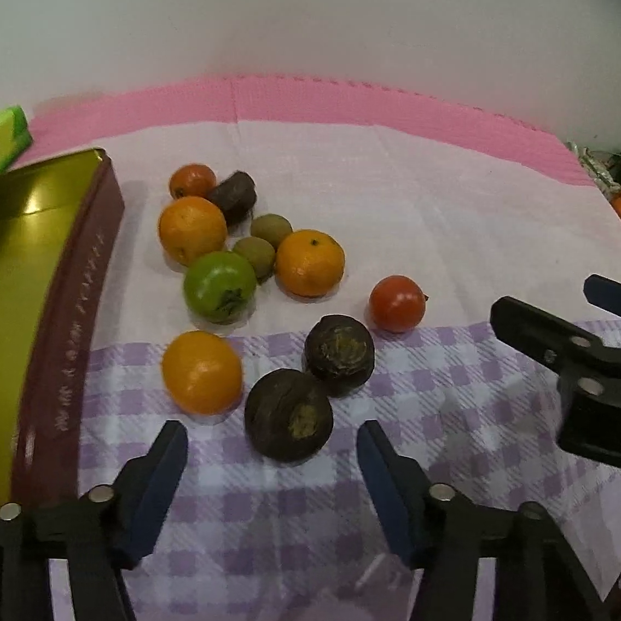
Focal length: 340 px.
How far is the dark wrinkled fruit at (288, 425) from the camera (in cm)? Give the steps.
Real size ≈ 3.9 cm
Edge pixels: (288, 369), (288, 462)
Size in pixels = 462 - 369 = 93 px
Depth = focal length · real size / size in pixels = 340 · 3.9 / 93 = 14.3 cm
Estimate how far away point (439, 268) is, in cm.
21.1
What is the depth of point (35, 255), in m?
0.20
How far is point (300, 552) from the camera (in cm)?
12.9
